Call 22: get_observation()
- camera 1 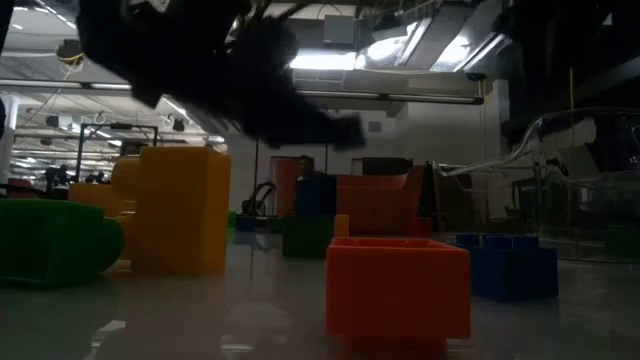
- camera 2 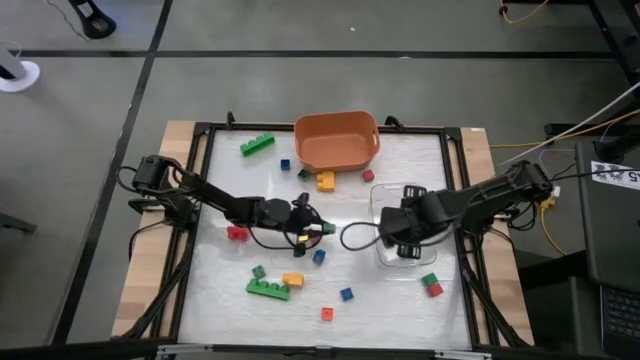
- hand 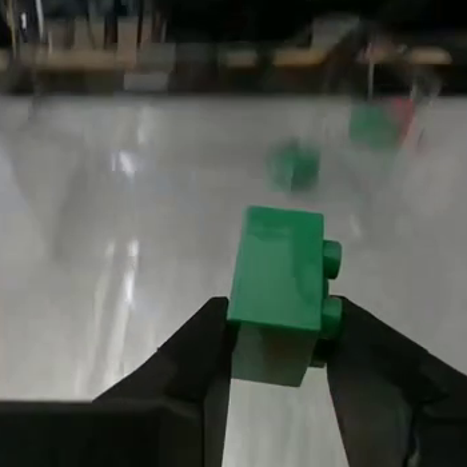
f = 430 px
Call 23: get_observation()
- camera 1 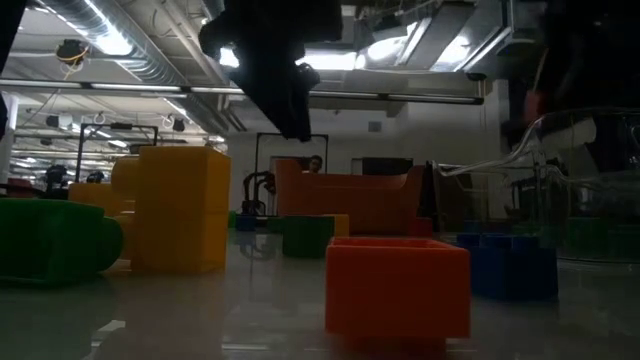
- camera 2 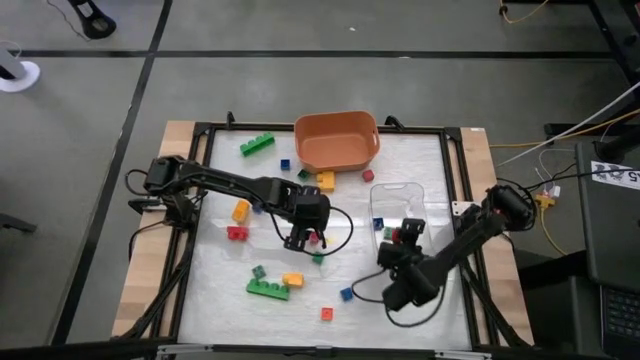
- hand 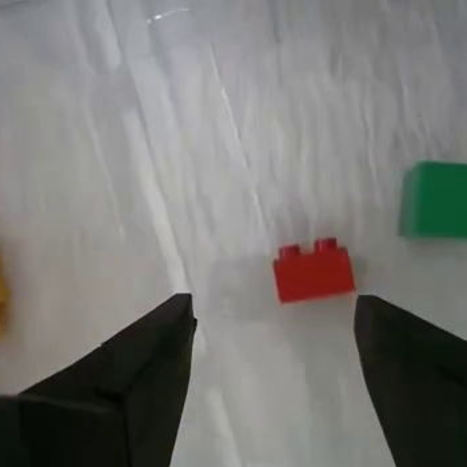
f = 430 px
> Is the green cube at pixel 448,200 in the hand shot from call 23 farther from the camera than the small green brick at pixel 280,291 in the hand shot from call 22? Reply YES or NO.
YES
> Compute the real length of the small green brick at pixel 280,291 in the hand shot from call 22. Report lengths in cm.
4.1
